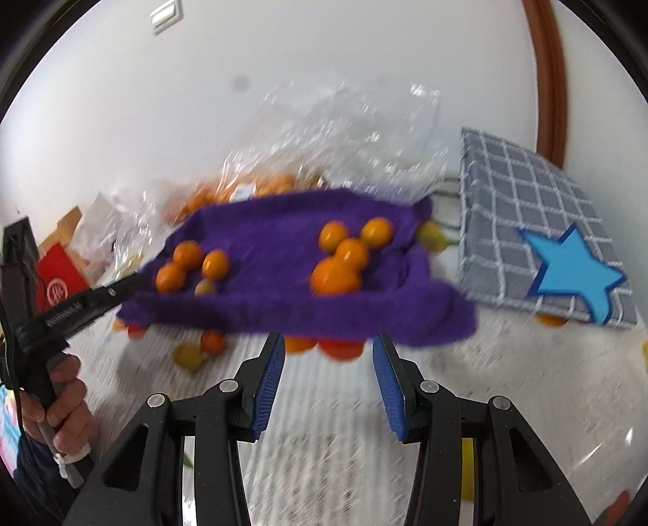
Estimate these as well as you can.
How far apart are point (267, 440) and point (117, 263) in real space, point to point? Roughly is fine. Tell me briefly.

The straight-line distance between point (267, 440) and point (117, 263) is 430 mm.

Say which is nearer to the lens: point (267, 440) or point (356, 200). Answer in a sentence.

In the depth comparison of point (267, 440) and point (356, 200), the closer one is point (267, 440).

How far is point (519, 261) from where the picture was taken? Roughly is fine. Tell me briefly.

The camera is separated from point (519, 261) by 194 mm.

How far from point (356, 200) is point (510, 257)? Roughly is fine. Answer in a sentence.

The vector from point (510, 257) to point (356, 200) has a length of 206 mm.

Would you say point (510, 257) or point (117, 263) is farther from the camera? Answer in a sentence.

Of point (510, 257) and point (117, 263), the camera is farther from point (117, 263).

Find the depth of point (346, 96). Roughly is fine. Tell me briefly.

The scene depth at point (346, 96) is 384 mm.

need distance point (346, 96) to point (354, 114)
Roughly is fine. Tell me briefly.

The straight-line distance between point (346, 96) and point (354, 114) is 124 mm.

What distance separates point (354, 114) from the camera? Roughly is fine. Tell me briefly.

Judging by eye, point (354, 114) is 313 mm from the camera.

